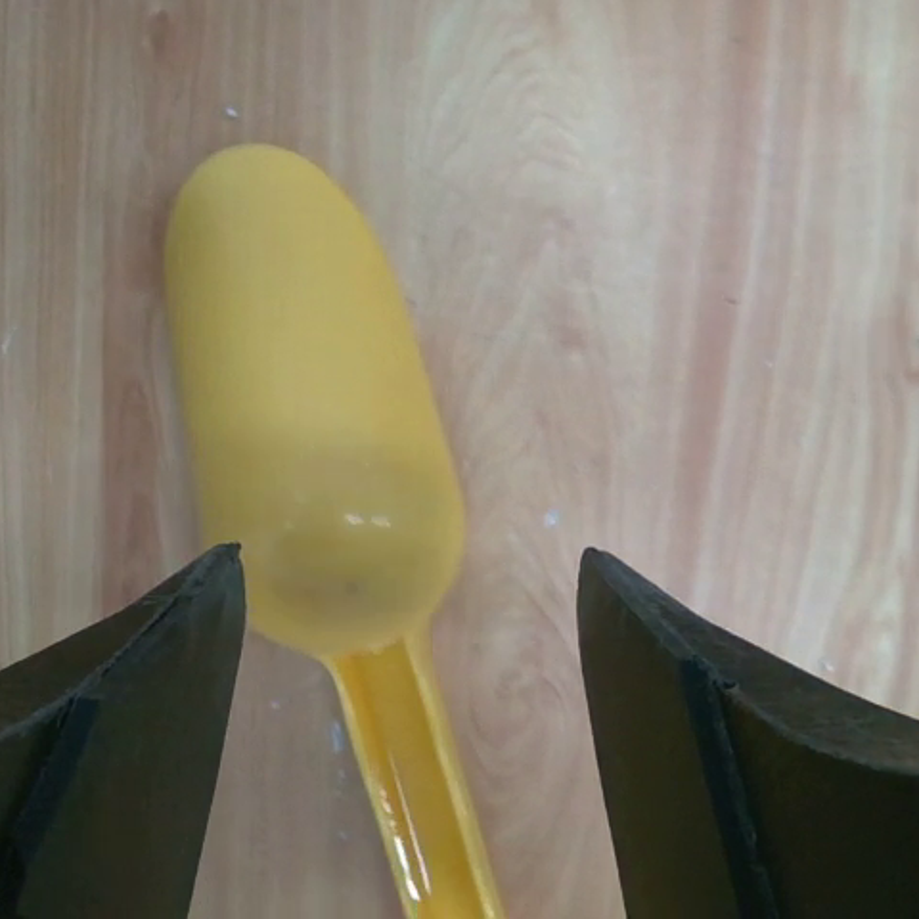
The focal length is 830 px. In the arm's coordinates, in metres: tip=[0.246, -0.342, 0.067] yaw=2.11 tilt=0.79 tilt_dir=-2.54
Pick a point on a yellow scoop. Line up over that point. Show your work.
Yellow scoop: at (326, 483)
Going straight down, the gripper lands at: (415, 543)
Offset right in the picture: about -0.018 m
Offset up in the picture: about 0.012 m
Picture right, in the arm's axes = (cos(yaw), sin(yaw)) = (cos(2.11), sin(2.11)) = (-0.513, 0.858)
Picture up, in the arm's axes = (-sin(yaw), cos(yaw)) = (-0.858, -0.513)
Move = offset right * picture right + offset up * picture up = -0.018 * (-0.513, 0.858) + 0.012 * (-0.858, -0.513) = (-0.001, -0.022) m
Goal = tip + move = (0.246, -0.342) + (-0.001, -0.022) = (0.245, -0.364) m
Length of the move = sqrt((-0.001)^2 + (-0.022)^2) = 0.022 m
Already lined up (within 0.02 m)? 0.022 >= 0.02, so no
